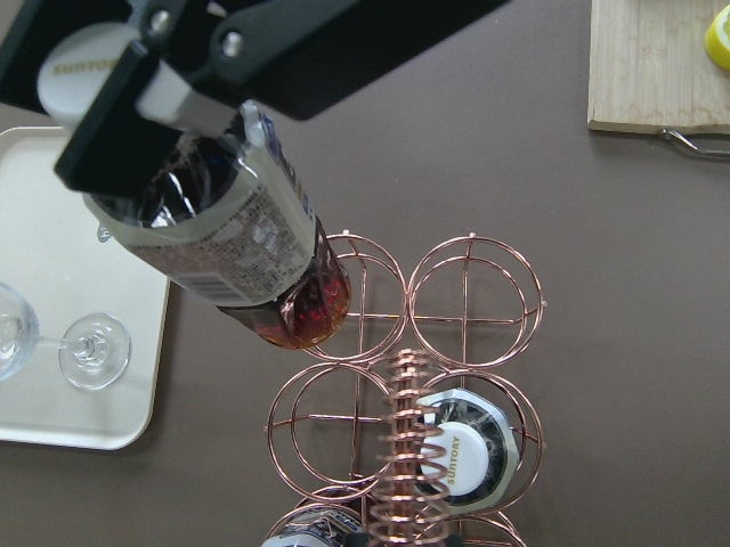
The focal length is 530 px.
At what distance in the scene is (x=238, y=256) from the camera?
17.2 cm

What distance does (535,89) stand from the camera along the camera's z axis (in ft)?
1.64

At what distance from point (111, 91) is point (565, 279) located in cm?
41.6

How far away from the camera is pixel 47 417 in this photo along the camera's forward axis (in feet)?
1.58

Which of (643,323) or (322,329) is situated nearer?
(322,329)

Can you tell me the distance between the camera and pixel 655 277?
1.472ft

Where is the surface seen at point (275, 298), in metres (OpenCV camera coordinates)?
(-0.035, 0.008, 0.206)

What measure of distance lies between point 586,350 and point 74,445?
0.45 meters

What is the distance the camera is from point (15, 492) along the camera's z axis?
47.0cm

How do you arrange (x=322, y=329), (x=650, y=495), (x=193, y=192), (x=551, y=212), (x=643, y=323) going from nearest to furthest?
(x=193, y=192), (x=322, y=329), (x=650, y=495), (x=643, y=323), (x=551, y=212)

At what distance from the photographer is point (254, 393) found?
466mm

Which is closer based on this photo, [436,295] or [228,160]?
[228,160]

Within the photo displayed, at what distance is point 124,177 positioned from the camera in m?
0.12

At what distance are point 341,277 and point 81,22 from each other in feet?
0.50

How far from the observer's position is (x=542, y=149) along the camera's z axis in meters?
0.48

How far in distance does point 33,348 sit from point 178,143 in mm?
317

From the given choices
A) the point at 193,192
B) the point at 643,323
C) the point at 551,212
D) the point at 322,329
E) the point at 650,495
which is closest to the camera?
the point at 193,192

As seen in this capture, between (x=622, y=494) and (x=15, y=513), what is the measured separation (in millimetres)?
515

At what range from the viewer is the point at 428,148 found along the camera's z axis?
0.50 metres

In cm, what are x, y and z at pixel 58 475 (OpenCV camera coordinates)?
(-27.2, 17.7, 46.9)

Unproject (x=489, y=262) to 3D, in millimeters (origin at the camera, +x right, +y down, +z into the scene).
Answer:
(109, -12, 466)

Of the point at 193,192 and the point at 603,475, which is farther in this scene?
the point at 603,475

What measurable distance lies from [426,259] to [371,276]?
0.05m
